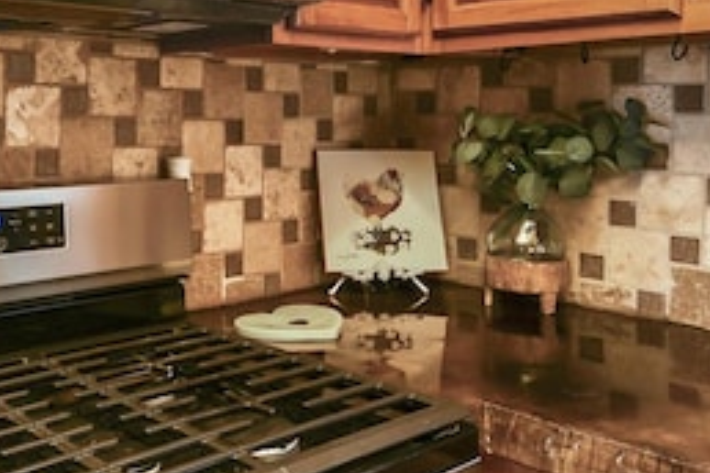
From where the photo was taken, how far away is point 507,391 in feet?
4.00

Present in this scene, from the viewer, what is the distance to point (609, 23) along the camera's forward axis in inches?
54.2

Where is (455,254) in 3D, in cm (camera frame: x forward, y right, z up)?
(197, 21, -3)

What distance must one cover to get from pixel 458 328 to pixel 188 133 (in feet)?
1.96

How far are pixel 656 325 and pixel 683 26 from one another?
1.99 feet

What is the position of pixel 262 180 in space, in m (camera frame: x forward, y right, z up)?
(1.69, -0.19, 0.12)

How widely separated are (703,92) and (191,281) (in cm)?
97

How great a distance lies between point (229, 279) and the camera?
1.64 m

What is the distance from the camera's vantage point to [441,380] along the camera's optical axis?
1.25m

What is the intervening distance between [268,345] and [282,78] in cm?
59

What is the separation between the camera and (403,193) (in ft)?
6.17

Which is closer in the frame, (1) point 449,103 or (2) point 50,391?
(2) point 50,391

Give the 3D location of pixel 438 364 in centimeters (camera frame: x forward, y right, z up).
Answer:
(134, 11, -19)

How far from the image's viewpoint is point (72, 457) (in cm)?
88

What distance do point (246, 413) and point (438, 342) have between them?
495 mm

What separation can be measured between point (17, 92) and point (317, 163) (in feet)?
2.26

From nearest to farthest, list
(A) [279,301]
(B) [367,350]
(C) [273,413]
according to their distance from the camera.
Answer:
(C) [273,413]
(B) [367,350]
(A) [279,301]

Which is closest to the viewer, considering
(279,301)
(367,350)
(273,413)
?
(273,413)

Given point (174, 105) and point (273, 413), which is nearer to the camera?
point (273, 413)

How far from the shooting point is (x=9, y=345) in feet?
4.08

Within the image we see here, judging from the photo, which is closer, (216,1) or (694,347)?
(216,1)

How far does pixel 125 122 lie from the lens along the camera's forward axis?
142 cm

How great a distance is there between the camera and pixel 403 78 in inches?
77.4
